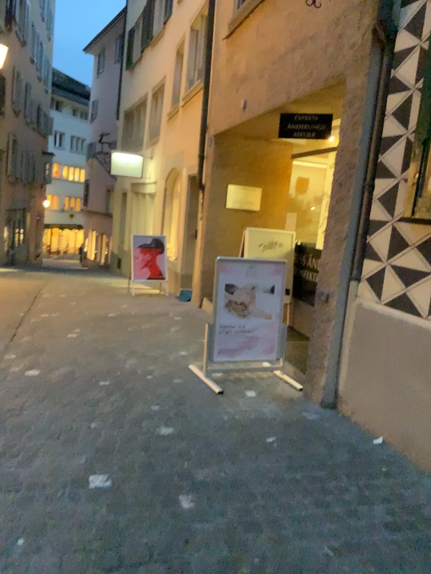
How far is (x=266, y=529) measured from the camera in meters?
2.13

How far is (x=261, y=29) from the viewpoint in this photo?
4913 millimetres

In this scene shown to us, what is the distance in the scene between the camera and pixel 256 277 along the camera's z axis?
416cm

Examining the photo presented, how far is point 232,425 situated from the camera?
10.6ft

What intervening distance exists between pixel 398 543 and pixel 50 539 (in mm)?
1413

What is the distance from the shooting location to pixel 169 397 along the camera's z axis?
365 cm

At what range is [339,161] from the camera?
3.62m

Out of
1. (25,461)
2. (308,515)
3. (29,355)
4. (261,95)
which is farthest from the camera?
(261,95)

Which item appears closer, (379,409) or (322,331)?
(379,409)

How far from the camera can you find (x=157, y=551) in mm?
1949

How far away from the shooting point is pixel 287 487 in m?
2.50

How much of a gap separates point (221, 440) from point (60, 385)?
1.38 m

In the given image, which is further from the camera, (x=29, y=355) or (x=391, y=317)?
(x=29, y=355)

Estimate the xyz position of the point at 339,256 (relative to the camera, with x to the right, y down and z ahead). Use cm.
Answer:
(90, -22, 363)

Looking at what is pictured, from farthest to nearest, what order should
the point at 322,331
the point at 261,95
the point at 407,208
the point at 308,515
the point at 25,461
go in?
1. the point at 261,95
2. the point at 322,331
3. the point at 407,208
4. the point at 25,461
5. the point at 308,515

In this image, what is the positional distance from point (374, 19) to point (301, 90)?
105 cm

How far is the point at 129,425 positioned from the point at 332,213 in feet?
6.76

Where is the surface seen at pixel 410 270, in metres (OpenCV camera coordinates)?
(1.18, -0.10, 3.03)

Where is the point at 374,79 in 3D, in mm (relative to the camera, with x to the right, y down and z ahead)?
(1058, -1383, 3306)

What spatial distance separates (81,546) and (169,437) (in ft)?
3.51

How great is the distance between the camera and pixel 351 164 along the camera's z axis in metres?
3.49

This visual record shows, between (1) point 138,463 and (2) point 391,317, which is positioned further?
(2) point 391,317

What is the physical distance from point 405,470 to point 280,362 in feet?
6.10
